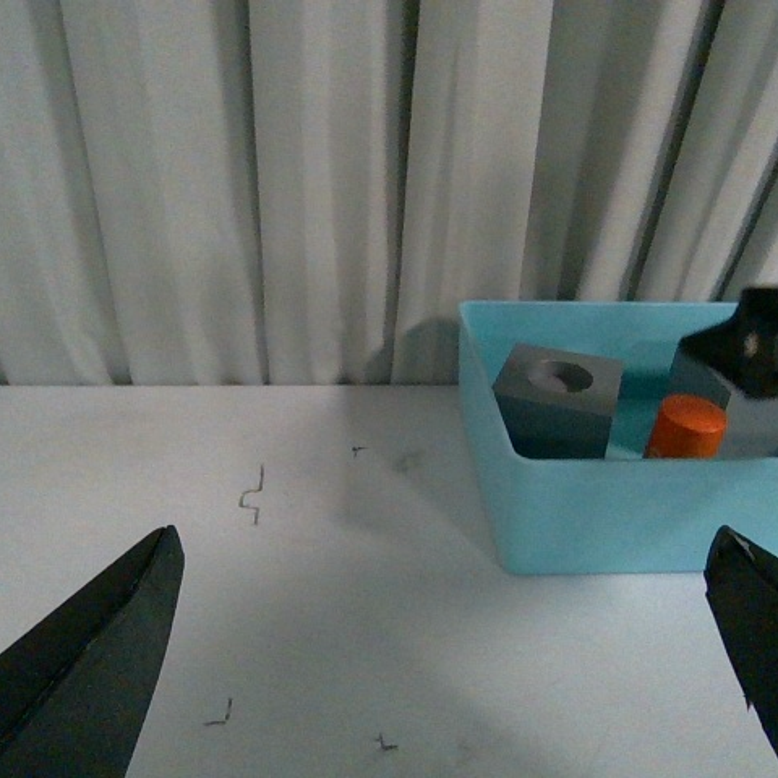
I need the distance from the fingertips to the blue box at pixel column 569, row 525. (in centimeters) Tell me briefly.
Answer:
Distance is 32.7 centimetres.
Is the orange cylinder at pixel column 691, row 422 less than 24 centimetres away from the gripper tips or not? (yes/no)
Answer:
No.
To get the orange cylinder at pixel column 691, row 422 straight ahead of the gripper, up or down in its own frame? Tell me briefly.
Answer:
Go down.
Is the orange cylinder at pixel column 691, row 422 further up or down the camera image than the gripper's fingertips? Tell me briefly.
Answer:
In the camera image, the orange cylinder at pixel column 691, row 422 appears further up.
